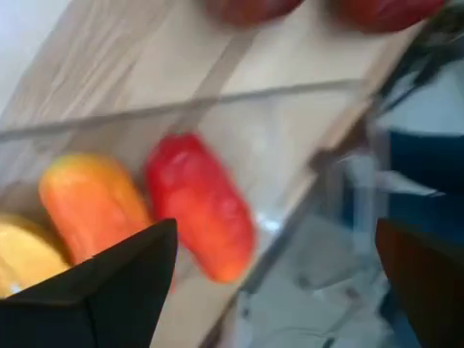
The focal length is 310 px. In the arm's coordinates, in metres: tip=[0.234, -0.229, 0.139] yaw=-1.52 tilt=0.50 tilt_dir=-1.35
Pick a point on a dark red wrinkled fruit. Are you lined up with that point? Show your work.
Dark red wrinkled fruit: pixel (378, 15)
Spot straight below the gripper: (197, 172)
Gap right in the picture: about 0.134 m
Gap up in the picture: about 0.099 m
Picture right, in the arm's axes = (cos(yaw), sin(yaw)) = (cos(-1.52), sin(-1.52)) = (0.051, -0.999)
Picture up, in the arm's axes = (-sin(yaw), cos(yaw)) = (0.999, 0.051)
Move = gap right * picture right + gap up * picture up = 0.134 * (0.051, -0.999) + 0.099 * (0.999, 0.051) = (0.106, -0.129) m
Goal = tip + move = (0.234, -0.229) + (0.106, -0.129) = (0.340, -0.358) m
Distance to move = sqrt(0.106^2 + (-0.129)^2) = 0.167 m
Lined up (within 0.02 m)? 0.167 >= 0.02, so no
